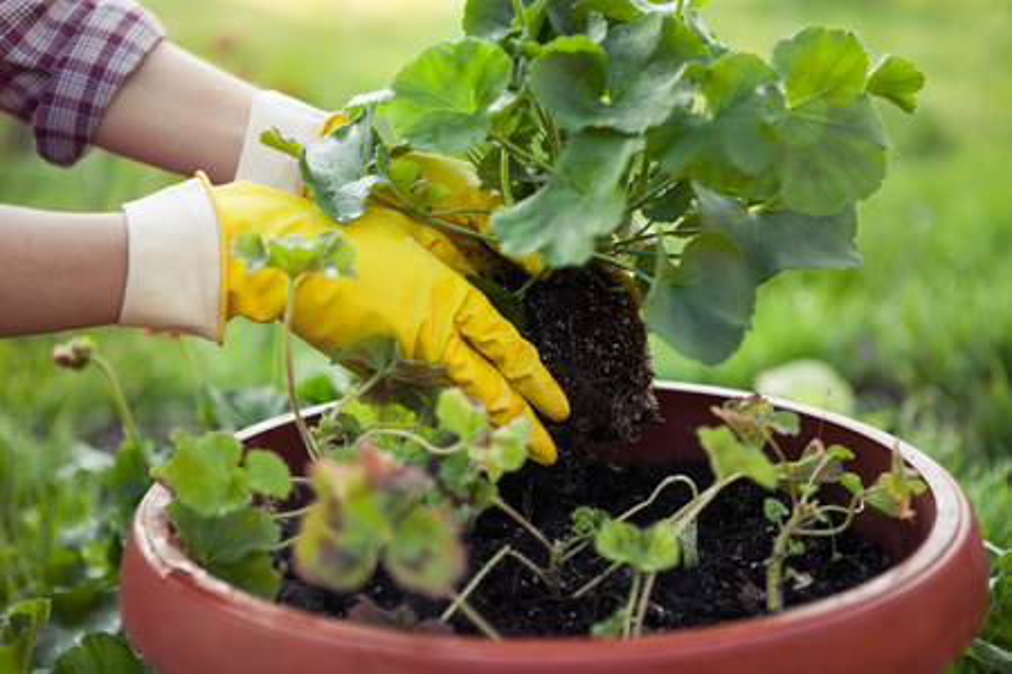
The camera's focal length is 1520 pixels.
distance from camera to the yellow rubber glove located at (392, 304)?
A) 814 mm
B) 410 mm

A

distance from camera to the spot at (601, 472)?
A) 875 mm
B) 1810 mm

A

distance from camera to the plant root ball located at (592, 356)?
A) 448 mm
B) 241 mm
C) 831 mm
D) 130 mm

C

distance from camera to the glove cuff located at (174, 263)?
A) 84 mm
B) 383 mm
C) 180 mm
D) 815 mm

D

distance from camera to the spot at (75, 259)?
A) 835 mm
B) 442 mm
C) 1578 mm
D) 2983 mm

A

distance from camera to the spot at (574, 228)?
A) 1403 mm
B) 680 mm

B

